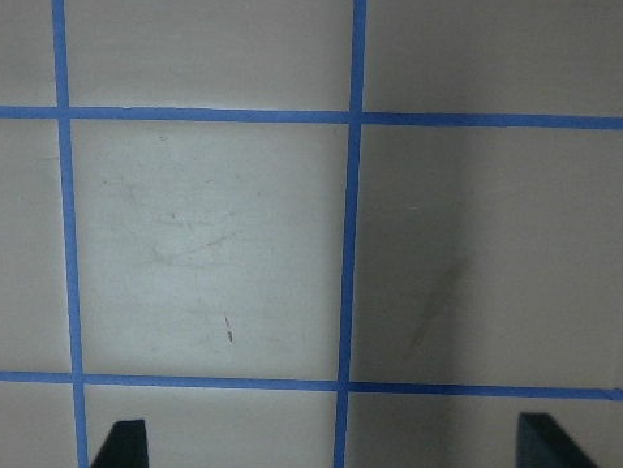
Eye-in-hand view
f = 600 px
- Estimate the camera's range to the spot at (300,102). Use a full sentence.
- Seen from the camera, the spot at (300,102) lies at a depth of 48.8cm.
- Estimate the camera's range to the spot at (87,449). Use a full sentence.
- Seen from the camera, the spot at (87,449) lies at a depth of 56.2cm.
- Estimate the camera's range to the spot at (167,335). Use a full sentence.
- Seen from the camera, the spot at (167,335) lies at a depth of 53.6cm.
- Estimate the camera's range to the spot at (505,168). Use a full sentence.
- Seen from the camera, the spot at (505,168) lies at a depth of 50.5cm.
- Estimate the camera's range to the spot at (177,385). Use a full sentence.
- Seen from the camera, the spot at (177,385) lies at a depth of 54.8cm.
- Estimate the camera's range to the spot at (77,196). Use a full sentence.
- Seen from the camera, the spot at (77,196) lies at a depth of 50.3cm.
